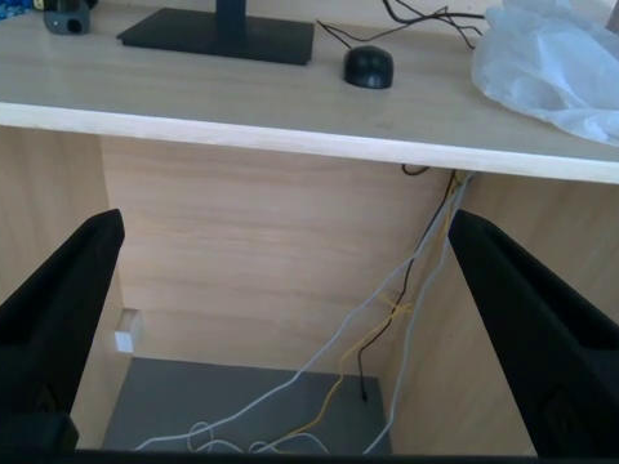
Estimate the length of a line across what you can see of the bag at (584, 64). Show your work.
Physical size ≈ 9.2 cm
Opposite edges: (559, 128), (600, 25)
Apparent size = √((600 - 559)² + (128 - 25)²) = 111 px
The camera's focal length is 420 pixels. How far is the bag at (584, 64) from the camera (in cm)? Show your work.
Depth = focal length × physical size / apparent size = 420 × 9.2 / 111 = 34.8 cm
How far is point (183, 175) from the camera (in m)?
0.85
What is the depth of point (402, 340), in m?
1.06
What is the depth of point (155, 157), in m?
0.82
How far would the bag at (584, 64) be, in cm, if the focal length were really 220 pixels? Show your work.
Depth = focal length × physical size / apparent size = 220 × 9.2 / 111 = 18.2 cm
